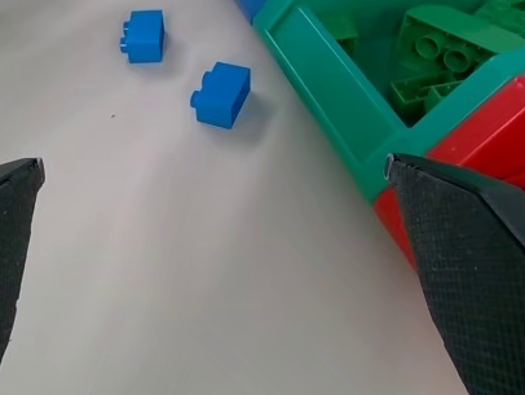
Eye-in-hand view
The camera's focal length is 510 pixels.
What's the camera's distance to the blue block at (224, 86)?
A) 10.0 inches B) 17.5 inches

A) 10.0 inches

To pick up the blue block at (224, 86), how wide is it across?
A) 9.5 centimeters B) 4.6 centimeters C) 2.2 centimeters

C) 2.2 centimeters

